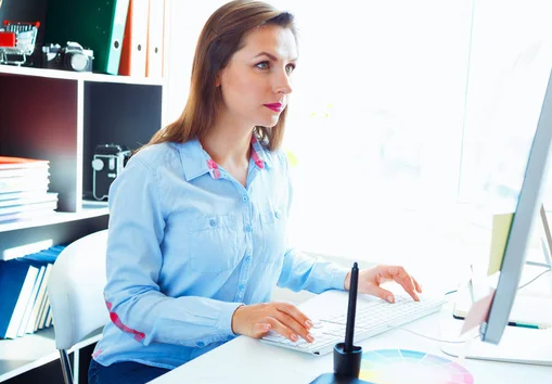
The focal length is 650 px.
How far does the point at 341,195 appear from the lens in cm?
247

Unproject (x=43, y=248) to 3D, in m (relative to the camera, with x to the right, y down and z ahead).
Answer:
(-0.78, 0.19, 2.19)

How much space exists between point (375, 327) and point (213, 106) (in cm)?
62

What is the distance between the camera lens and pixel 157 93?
7.36 feet

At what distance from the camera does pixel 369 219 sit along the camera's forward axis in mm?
2412

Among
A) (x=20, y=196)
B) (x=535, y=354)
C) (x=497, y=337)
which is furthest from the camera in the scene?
(x=20, y=196)

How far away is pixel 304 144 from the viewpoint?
97.4 inches

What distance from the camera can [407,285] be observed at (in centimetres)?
135

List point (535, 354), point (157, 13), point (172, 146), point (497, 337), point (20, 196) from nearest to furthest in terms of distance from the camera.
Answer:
point (497, 337) < point (535, 354) < point (172, 146) < point (20, 196) < point (157, 13)

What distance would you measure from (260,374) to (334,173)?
1582mm

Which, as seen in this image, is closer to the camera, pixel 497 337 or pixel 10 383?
pixel 497 337

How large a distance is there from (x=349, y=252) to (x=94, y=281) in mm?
986

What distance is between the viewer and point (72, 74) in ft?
6.17

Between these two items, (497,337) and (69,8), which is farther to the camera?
(69,8)

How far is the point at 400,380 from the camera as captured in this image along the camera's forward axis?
37.7 inches

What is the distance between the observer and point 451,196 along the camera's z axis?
2246 mm

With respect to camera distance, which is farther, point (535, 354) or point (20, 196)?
point (20, 196)

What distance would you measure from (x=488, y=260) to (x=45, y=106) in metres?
1.53

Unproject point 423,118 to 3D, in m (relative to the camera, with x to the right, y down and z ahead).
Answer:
(0.51, -0.26, 2.27)

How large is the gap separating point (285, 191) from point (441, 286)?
1.43ft

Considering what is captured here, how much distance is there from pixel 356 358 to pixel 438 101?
1.44 meters

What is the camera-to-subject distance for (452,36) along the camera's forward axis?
2.17 m

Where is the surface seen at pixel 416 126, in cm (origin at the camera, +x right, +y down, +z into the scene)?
(50, -23, 229)
